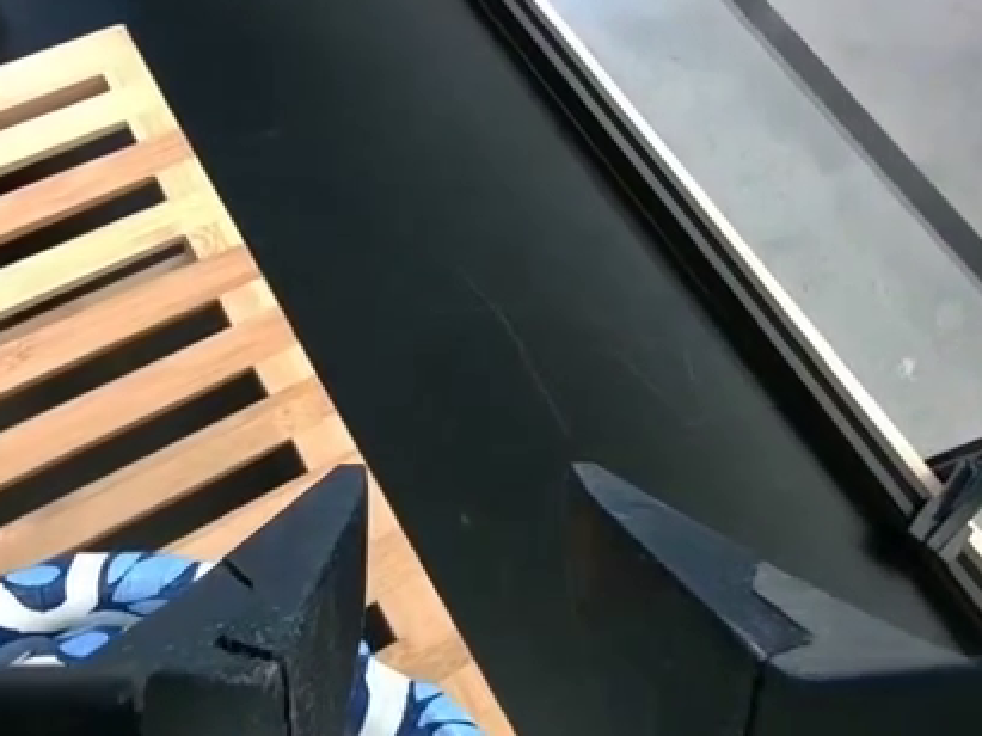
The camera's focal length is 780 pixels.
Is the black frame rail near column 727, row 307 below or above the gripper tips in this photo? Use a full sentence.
The black frame rail near column 727, row 307 appears above the gripper tips in the photo.
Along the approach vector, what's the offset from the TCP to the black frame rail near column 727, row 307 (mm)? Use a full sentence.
The fingertips would draw even with the black frame rail near column 727, row 307 after a forward move of 333 millimeters.
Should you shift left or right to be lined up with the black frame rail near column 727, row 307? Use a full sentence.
To reach the black frame rail near column 727, row 307, the hand has to go right.
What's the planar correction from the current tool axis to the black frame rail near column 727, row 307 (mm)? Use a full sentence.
The alignment correction needed for the black frame rail near column 727, row 307 in gripper coordinates is 170 millimeters to the right and 63 millimeters down.
